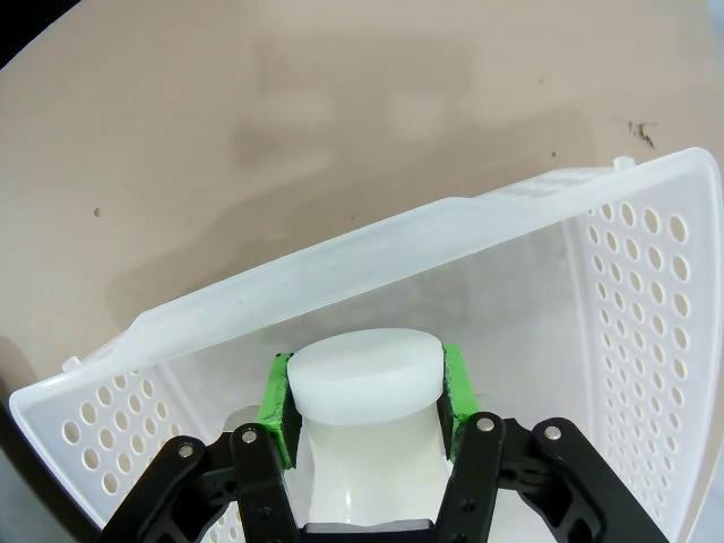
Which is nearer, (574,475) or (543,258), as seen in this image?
(574,475)

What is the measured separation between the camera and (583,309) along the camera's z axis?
161 millimetres

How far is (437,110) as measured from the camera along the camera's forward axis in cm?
13.8

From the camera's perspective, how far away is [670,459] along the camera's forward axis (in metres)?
0.11

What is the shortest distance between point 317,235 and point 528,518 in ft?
0.68

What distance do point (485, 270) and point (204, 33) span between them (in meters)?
0.14

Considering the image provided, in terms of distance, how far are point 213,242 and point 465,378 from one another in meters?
0.10

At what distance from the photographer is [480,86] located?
13.6cm

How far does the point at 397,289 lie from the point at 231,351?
74mm

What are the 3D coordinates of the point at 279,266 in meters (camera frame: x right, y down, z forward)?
(-0.016, -0.002, 0.077)

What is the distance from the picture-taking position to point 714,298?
8.0 centimetres

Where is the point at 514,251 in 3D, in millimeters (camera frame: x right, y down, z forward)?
(59, -11, 154)

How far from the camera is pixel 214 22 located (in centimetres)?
12.5

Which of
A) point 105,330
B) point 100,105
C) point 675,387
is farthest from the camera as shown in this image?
point 105,330

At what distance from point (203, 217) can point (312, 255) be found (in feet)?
0.30

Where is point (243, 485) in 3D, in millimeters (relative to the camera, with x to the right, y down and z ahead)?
(-27, 46, 81)

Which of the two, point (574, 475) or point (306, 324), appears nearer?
point (574, 475)

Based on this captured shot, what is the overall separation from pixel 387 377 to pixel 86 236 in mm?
139

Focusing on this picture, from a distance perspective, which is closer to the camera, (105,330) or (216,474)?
(216,474)

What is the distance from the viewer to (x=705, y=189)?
7.2cm

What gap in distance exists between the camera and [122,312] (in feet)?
0.52

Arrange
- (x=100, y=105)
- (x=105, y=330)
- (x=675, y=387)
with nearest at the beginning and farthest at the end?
(x=675, y=387) → (x=100, y=105) → (x=105, y=330)

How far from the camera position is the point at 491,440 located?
0.09 metres
